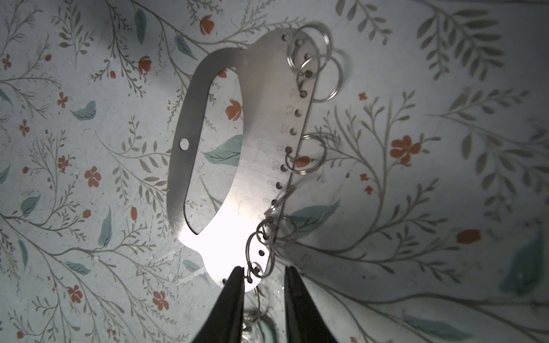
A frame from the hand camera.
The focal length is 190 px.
the surface at (212, 161) depth (centimeters): 13
distance from the surface at (424, 224) to the surface at (456, 41) (centimeters): 8
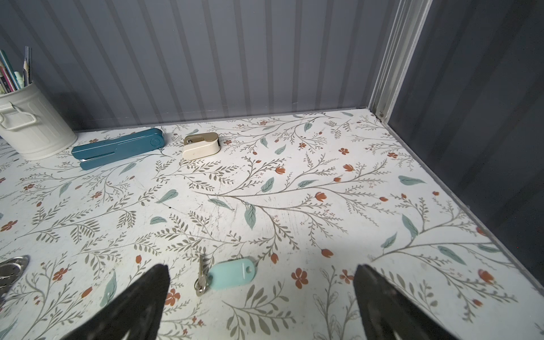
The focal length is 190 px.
the small beige holder at (201, 145) depth (centimeters): 33
distance from the dark-teal case at (118, 149) to the keys at (232, 275) (centimeters): 30
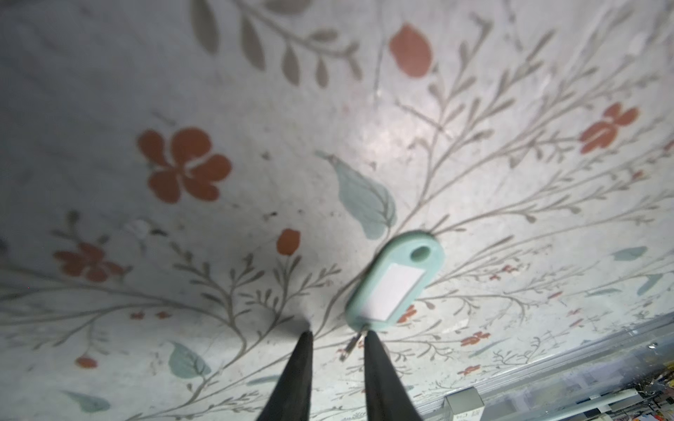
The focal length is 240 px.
the small metal blade at (351, 346) depth (centimeters): 11
distance from the small metal blade at (351, 346) to the pale mint tag at (396, 282) (centimeters): 5
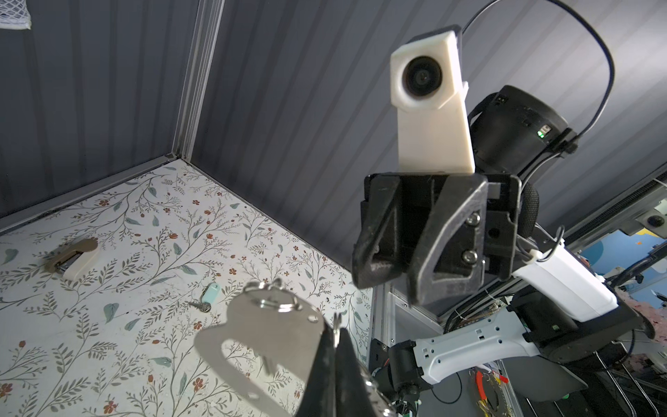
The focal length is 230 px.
the surface at (252, 190) depth (centimeters): 76
distance from the surface at (144, 240) to the surface at (64, 70) (centimeters): 30
